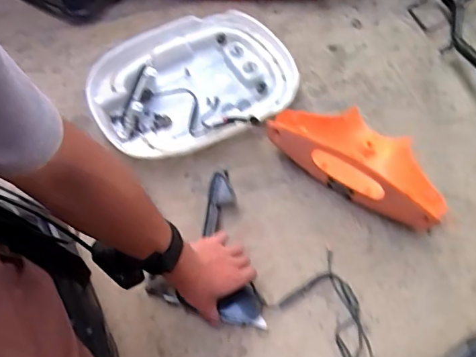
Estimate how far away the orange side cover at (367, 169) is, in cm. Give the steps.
Opposite edges: (267, 119), (443, 218)
Real span ~ 32.3 cm
Span in pixels = sqrt((443 - 267)**2 + (218 - 119)**2) = 202 px
Focal length ~ 460 px
Distance = focal length * real span / span in pixels = 460 * 32.3 / 202 = 73.6 cm
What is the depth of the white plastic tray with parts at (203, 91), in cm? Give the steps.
Opposite edges: (96, 124), (283, 43)
Real span ~ 35.7 cm
Span in pixels = sqrt((283 - 96)**2 + (124 - 43)**2) = 204 px
Distance = focal length * real span / span in pixels = 460 * 35.7 / 204 = 80.5 cm
